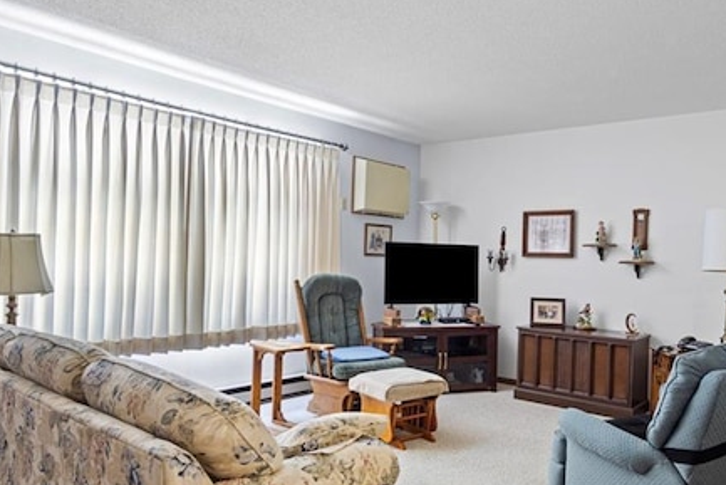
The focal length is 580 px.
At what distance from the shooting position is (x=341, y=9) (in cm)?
308

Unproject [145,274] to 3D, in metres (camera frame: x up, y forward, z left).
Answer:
(-0.23, 4.26, 1.50)

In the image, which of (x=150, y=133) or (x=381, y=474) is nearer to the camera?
(x=381, y=474)

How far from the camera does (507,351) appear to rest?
5.87 metres

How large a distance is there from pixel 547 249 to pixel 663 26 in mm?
2872

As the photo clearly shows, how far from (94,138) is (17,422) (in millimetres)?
2484

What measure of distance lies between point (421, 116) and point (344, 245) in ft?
4.75

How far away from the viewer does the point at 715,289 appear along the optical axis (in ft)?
14.8

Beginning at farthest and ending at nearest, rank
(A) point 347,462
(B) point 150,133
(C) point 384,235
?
1. (C) point 384,235
2. (B) point 150,133
3. (A) point 347,462

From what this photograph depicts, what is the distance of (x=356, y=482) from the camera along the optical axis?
176 cm

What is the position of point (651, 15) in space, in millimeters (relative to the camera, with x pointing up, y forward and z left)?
(1155, 2893, -1474)

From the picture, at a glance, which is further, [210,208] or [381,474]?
[210,208]

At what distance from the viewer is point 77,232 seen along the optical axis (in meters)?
3.94

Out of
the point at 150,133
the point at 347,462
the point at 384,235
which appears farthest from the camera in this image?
the point at 384,235

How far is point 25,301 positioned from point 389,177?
338cm

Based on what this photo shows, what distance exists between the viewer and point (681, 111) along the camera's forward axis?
4.69m

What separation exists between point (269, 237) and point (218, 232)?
1.58 feet

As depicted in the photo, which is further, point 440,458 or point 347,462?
point 440,458

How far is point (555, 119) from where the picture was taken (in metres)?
5.23

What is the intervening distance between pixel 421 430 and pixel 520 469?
2.89 ft

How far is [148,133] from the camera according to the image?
171 inches

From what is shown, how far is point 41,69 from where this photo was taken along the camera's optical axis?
12.8 ft

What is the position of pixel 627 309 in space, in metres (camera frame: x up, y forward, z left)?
(-0.60, 5.02, -2.39)
